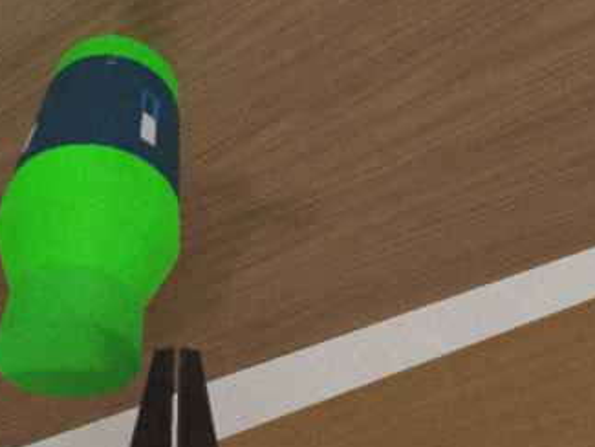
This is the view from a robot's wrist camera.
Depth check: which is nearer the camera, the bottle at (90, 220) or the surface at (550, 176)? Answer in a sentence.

The bottle at (90, 220) is closer.

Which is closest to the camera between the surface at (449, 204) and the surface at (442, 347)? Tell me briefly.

Looks like the surface at (449, 204).

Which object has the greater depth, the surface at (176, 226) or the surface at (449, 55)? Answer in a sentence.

The surface at (449, 55), it's more distant.

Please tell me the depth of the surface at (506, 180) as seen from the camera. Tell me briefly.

Maybe 243 millimeters.

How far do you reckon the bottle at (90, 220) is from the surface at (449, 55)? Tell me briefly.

Around 148 millimeters.

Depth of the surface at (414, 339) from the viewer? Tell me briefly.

Looks like 327 millimeters.

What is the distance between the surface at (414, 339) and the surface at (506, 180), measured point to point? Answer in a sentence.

That's roughly 126 millimeters.

